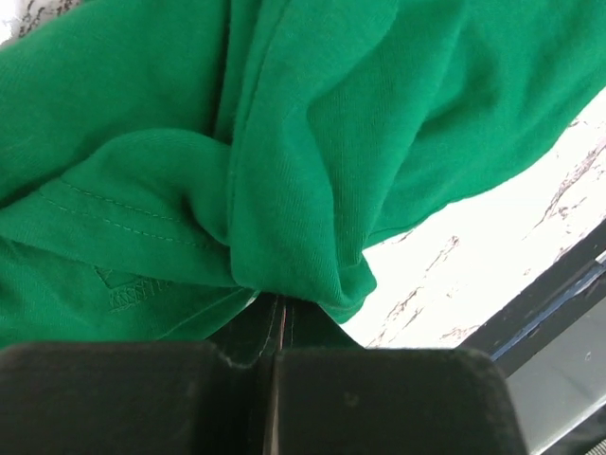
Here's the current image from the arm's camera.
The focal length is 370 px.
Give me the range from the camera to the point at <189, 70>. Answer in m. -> 0.105 m
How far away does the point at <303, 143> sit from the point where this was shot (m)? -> 0.090 m
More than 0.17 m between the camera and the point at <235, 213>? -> no
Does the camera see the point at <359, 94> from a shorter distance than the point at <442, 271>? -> yes
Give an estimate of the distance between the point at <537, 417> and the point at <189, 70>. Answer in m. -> 0.632 m
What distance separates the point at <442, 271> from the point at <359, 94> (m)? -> 0.159 m
